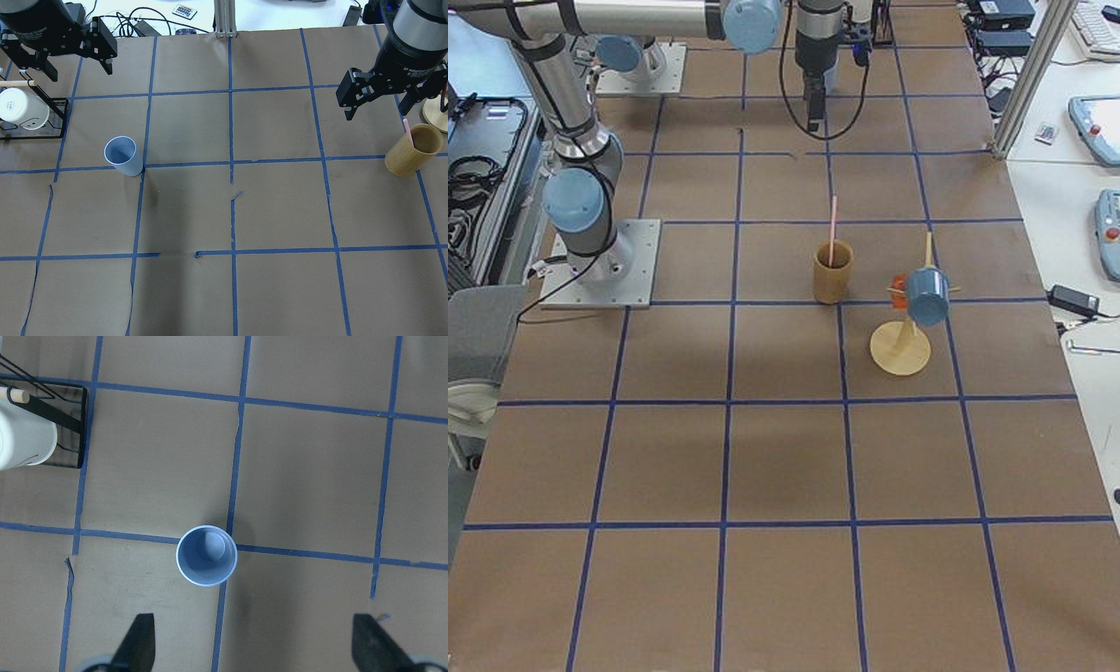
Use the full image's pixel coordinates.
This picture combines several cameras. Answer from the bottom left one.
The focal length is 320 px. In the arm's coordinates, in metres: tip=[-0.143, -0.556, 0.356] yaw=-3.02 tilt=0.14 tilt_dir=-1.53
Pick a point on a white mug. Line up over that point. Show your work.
White mug: pixel (24, 441)
Spot straight below the gripper: (234, 553)
Gap right in the image: about -0.249 m
Gap up in the image: about 0.145 m
Image right, in the arm's axes = (cos(yaw), sin(yaw)) = (cos(-3.02), sin(-3.02)) = (-0.993, -0.121)
Image up, in the arm's axes = (-sin(yaw), cos(yaw)) = (0.121, -0.993)
Move = gap right * image right + gap up * image up = -0.249 * (-0.993, -0.121) + 0.145 * (0.121, -0.993) = (0.265, -0.114) m
Goal = tip + move = (-0.143, -0.556) + (0.265, -0.114) = (0.122, -0.670) m
Length of the move = sqrt(0.265^2 + (-0.114)^2) = 0.288 m
Lined up to begin with (within 0.02 m)? 0.288 >= 0.02, so no
